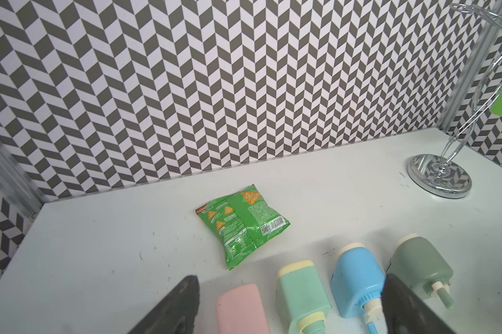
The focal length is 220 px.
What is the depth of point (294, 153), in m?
0.653
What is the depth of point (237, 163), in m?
0.600
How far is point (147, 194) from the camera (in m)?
0.482
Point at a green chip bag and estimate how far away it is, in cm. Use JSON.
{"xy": [239, 216], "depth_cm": 40.2}
